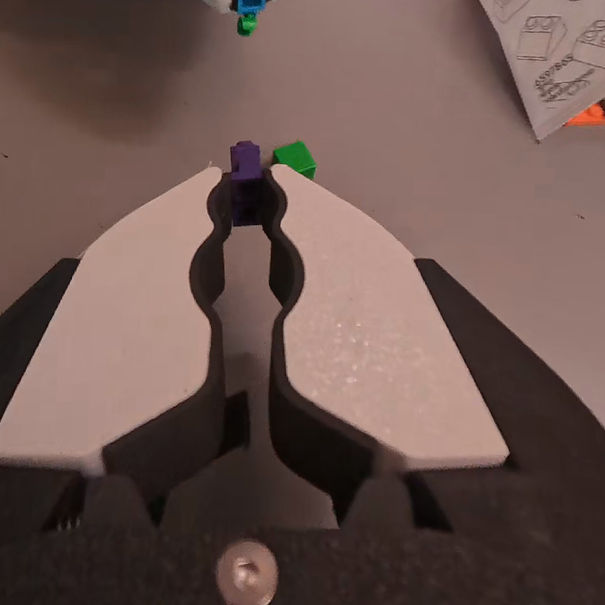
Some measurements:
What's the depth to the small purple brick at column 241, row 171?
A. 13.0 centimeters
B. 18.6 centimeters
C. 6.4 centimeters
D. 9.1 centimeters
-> A. 13.0 centimeters
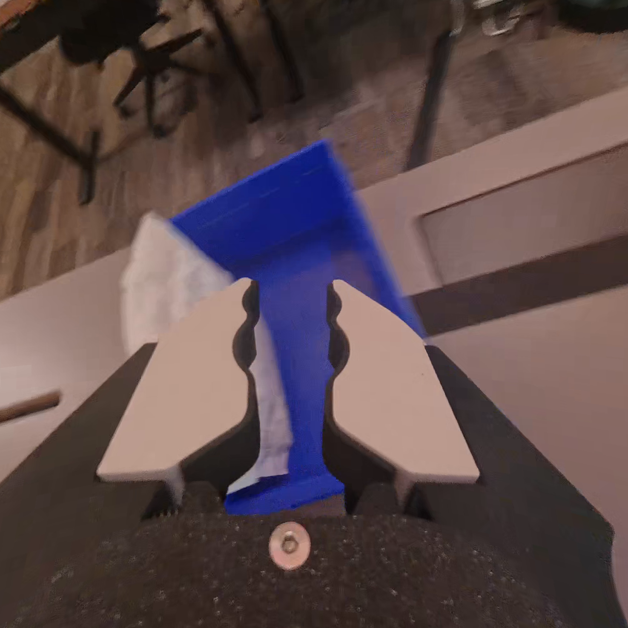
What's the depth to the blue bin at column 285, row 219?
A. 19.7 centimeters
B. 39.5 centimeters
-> B. 39.5 centimeters
